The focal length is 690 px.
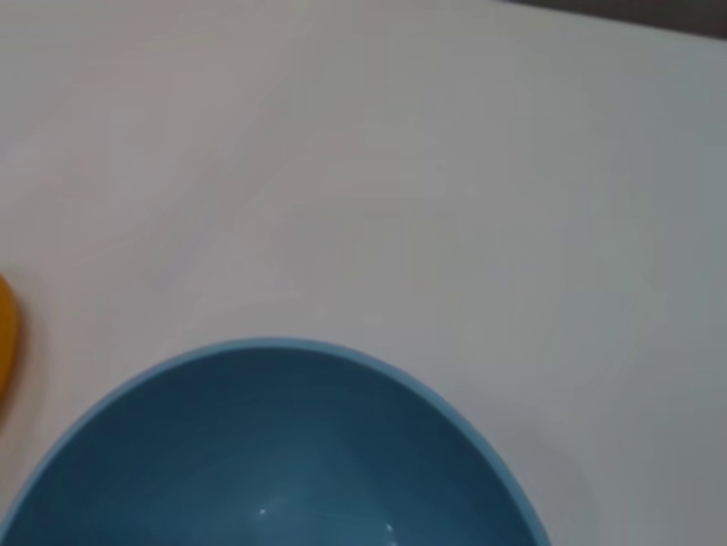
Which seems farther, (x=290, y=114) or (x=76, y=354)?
(x=290, y=114)

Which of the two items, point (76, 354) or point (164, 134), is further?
point (164, 134)

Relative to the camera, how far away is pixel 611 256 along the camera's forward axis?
1.102 feet

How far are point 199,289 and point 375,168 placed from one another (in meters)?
0.115

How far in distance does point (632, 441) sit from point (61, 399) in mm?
250

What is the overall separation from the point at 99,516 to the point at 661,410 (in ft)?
0.726

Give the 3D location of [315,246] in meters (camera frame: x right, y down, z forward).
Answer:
(-0.029, -0.015, 0.352)

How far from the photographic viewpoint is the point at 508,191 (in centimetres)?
36.3

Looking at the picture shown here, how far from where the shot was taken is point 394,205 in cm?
36.4

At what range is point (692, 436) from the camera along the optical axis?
285 mm

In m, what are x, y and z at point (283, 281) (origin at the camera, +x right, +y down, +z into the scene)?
(-0.044, 0.003, 0.341)

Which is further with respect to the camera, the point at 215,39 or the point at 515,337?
the point at 215,39

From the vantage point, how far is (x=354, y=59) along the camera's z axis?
43.3 centimetres

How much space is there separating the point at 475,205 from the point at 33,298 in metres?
0.229

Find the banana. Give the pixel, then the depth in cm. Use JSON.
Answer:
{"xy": [6, 330], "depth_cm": 31.8}

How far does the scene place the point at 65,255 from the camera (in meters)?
0.361

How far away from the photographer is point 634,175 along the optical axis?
0.362m

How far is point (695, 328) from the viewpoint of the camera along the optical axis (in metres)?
0.312
